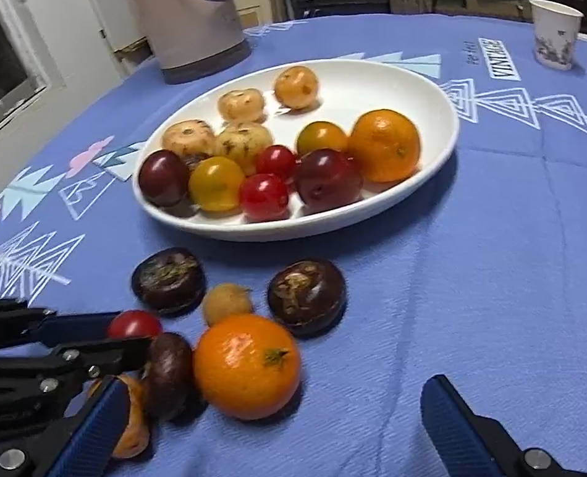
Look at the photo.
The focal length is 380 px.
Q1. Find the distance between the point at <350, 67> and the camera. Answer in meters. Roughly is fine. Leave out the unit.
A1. 0.35

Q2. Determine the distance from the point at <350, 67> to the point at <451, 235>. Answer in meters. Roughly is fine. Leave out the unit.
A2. 0.22

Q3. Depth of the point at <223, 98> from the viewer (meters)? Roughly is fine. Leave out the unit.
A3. 0.34

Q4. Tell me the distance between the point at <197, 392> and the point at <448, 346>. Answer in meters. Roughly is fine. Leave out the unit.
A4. 0.13

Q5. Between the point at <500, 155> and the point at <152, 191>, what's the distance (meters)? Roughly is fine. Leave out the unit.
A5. 0.26

